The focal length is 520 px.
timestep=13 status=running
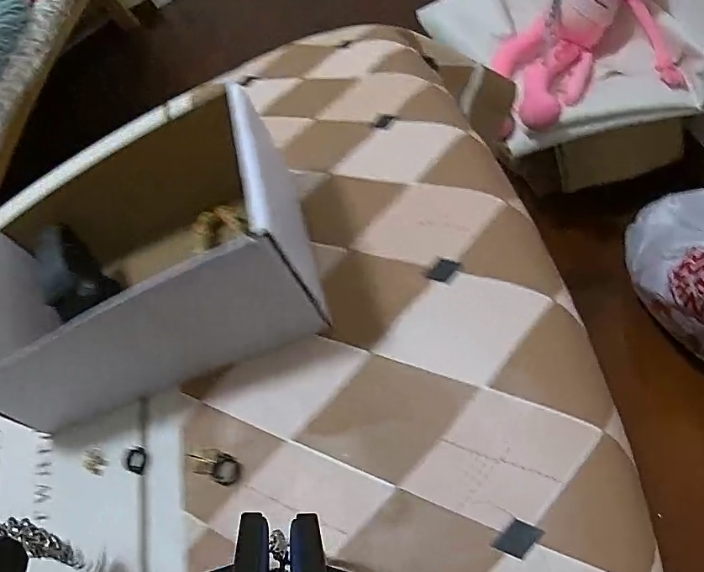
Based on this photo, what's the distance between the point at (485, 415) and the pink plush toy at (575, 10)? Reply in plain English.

About 71.0 cm apart.

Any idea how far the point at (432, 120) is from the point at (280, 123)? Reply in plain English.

10.6 cm or so.

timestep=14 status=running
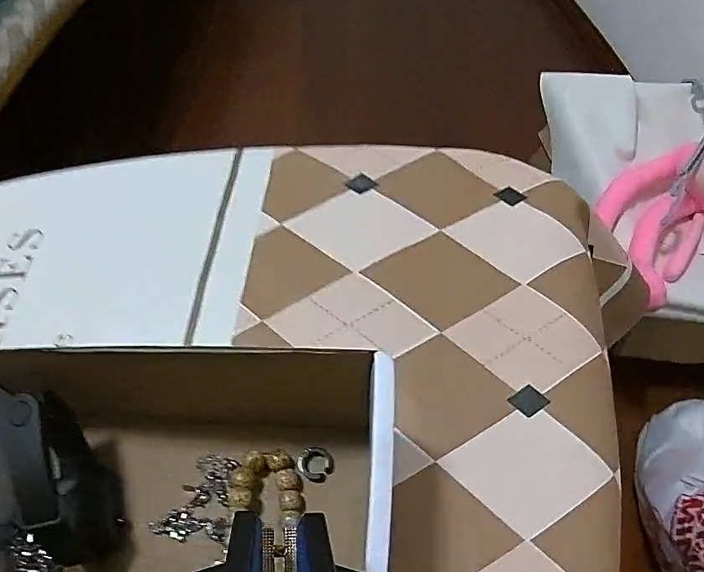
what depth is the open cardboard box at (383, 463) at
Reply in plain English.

Looks like 13.4 cm.

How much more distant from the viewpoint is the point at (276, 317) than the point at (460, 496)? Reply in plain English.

Approximately 5.1 cm.

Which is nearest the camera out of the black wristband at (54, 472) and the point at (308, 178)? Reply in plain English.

The black wristband at (54, 472) is closer to the camera.

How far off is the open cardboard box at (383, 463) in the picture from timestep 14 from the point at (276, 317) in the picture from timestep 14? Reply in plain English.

It's about 12.3 cm.

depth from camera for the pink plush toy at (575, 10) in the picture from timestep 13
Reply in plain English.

Approximately 64.1 cm.

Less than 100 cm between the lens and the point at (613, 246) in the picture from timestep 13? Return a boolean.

true

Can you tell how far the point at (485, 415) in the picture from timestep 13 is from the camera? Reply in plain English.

Estimated at 19.0 cm.

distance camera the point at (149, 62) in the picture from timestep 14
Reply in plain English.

The camera is 121.5 cm from the point at (149, 62) in the picture from timestep 14.

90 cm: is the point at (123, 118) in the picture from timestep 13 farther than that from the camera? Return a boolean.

true

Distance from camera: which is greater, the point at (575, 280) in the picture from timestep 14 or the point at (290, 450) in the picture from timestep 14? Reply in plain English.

The point at (575, 280) in the picture from timestep 14 sits farther back.

